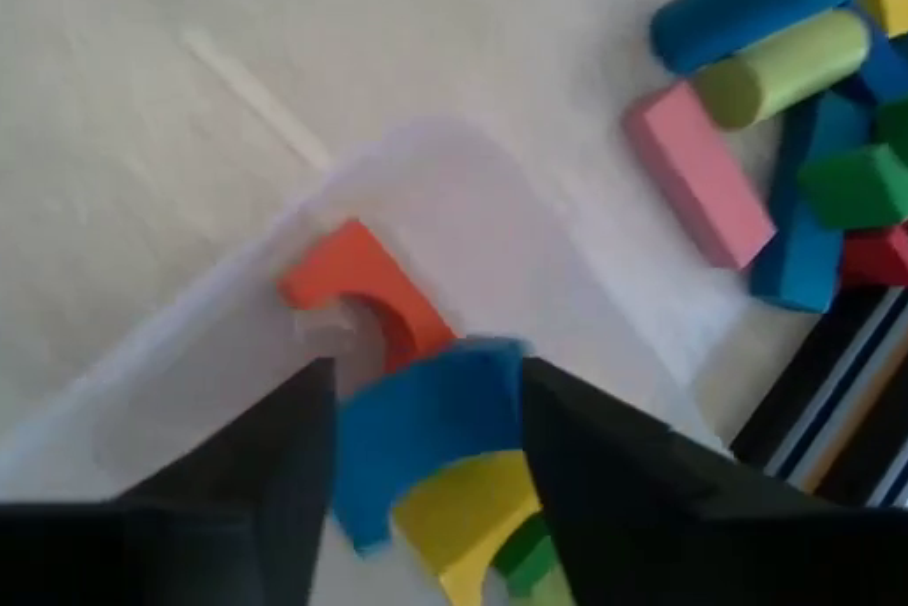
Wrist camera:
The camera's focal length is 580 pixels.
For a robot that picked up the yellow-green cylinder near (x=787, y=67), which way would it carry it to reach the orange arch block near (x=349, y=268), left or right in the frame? Left.
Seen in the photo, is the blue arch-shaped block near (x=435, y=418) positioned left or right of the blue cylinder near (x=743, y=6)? Left.
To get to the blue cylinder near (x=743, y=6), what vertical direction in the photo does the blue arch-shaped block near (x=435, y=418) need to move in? Up.
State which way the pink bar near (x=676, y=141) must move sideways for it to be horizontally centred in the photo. Left.
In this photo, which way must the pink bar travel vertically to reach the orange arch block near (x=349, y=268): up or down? Down.
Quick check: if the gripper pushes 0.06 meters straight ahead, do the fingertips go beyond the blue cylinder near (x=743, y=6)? No.
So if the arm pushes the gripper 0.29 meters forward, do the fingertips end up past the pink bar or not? Yes.
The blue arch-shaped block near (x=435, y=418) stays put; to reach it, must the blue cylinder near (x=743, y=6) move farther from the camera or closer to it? Closer.
